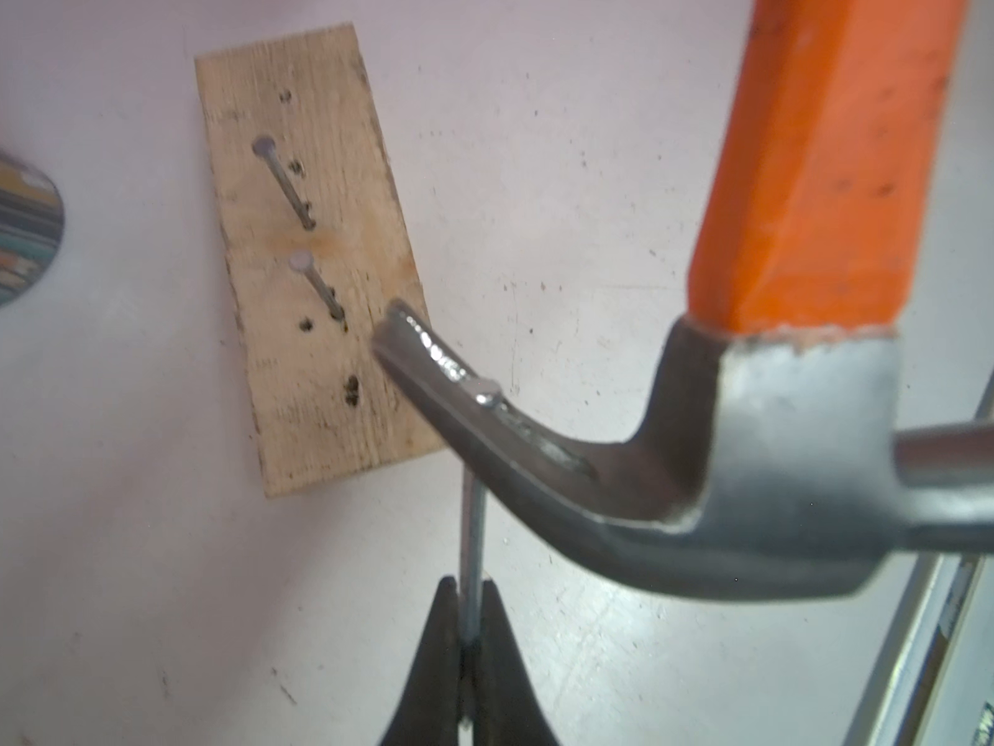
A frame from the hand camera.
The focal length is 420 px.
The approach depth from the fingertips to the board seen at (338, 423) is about 0.078 metres.
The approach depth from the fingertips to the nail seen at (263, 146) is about 0.097 metres.
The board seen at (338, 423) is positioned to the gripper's left.
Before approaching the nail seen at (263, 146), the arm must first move 0.068 metres left and 0.087 metres up.
